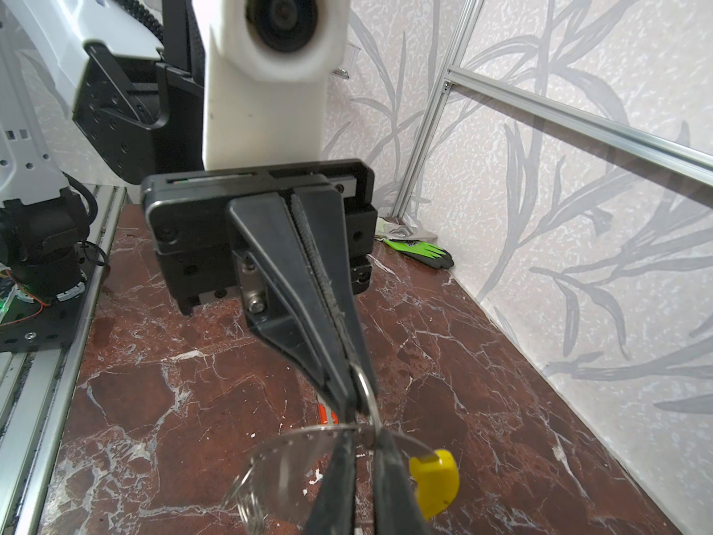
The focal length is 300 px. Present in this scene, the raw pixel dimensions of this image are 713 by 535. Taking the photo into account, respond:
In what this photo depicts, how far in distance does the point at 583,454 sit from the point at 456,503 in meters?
0.255

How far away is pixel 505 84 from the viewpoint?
64.4 centimetres

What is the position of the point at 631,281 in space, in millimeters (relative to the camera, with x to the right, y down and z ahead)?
(452, 21, 486)

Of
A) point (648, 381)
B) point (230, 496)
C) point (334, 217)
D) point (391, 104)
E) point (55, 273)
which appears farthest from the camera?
point (391, 104)

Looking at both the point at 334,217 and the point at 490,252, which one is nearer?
the point at 334,217

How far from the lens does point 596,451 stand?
0.473 metres

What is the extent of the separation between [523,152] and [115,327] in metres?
0.785

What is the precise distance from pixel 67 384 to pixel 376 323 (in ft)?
1.403

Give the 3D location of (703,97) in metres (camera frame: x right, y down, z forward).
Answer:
(0.483, -0.221, 0.413)

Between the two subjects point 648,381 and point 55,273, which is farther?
point 648,381

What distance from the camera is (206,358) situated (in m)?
0.418

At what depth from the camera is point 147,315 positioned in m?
0.444

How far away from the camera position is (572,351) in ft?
1.850

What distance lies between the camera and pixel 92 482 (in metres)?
0.289

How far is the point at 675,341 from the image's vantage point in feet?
1.451

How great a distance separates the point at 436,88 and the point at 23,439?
966 millimetres

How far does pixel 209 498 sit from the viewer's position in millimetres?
303
